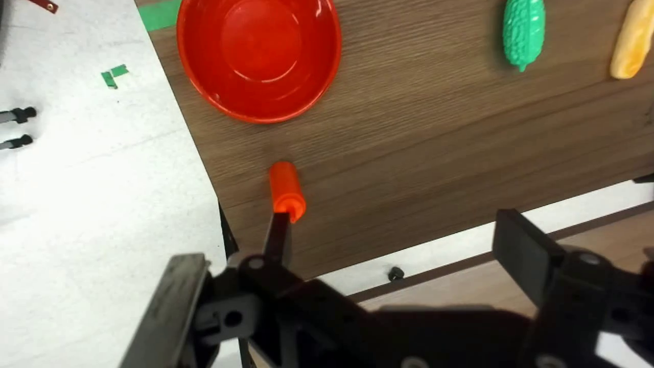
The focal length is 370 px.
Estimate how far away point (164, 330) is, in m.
0.086
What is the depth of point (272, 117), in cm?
39.5
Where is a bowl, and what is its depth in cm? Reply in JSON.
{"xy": [259, 45], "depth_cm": 41.2}
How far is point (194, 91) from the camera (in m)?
0.423
